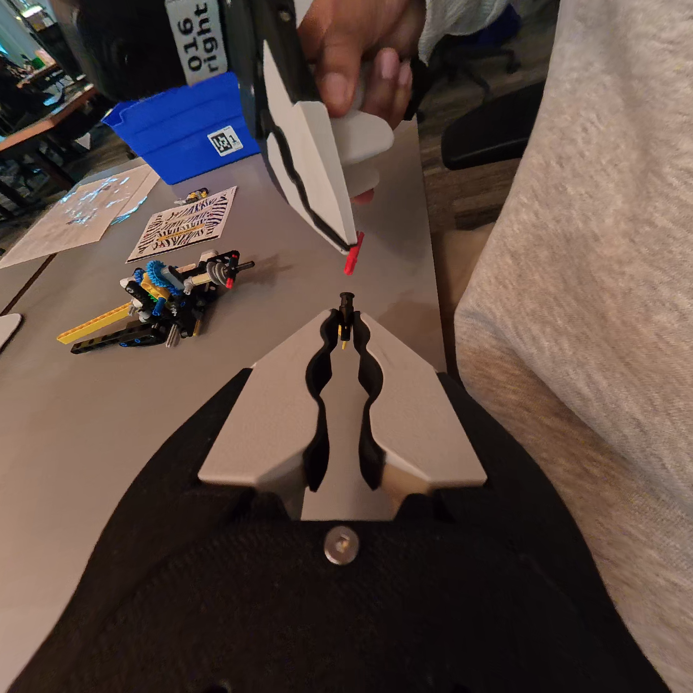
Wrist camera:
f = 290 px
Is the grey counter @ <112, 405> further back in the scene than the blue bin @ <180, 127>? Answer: No.
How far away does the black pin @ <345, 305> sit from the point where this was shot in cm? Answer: 14.3 cm, roughly.
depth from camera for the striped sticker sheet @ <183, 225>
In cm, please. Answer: Close to 39.1 cm.
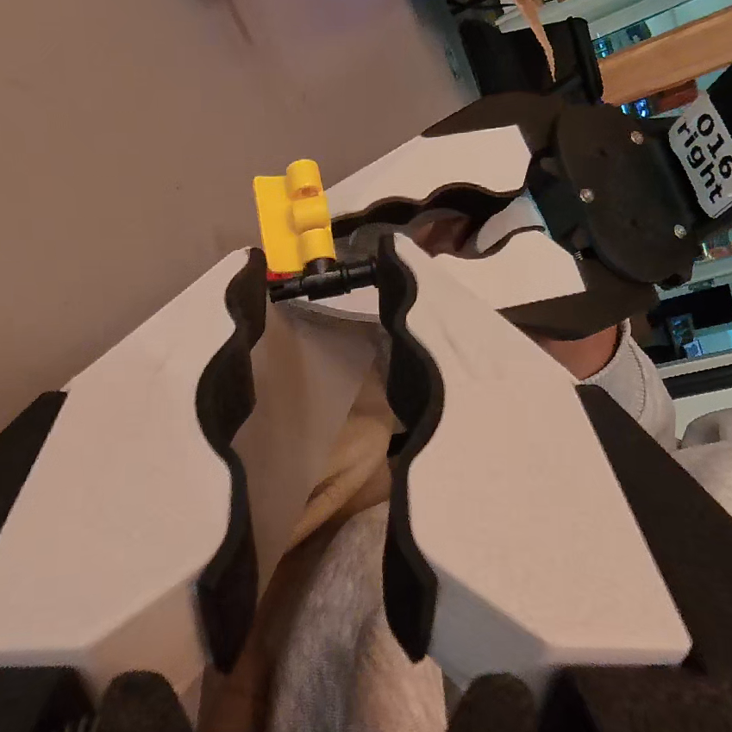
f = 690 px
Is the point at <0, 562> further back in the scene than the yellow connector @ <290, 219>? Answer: No.
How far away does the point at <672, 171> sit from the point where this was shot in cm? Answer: 27.0 cm, roughly.
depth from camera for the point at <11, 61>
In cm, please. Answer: Close to 14.1 cm.
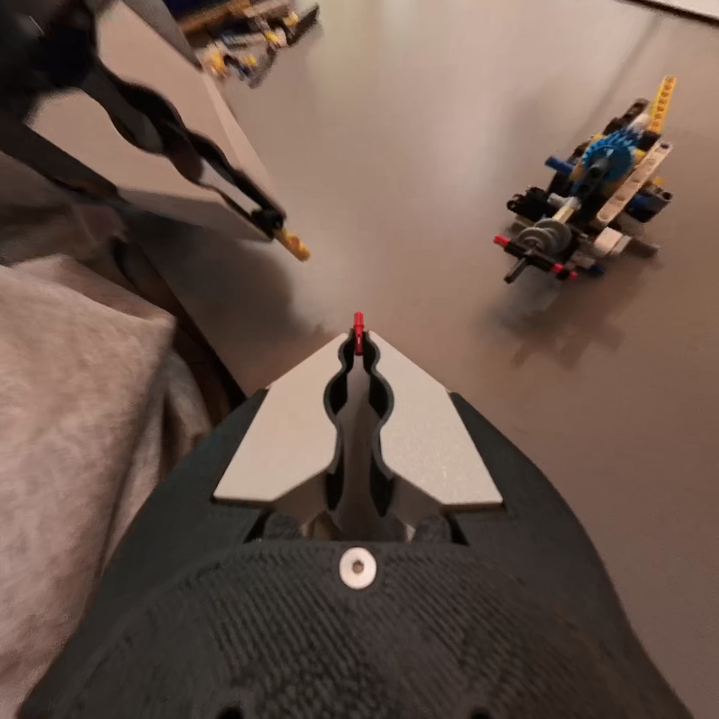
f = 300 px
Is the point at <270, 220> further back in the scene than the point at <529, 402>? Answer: No.
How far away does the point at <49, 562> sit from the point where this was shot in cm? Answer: 9.3 cm, roughly.
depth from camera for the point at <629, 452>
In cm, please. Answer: Close to 14.5 cm.
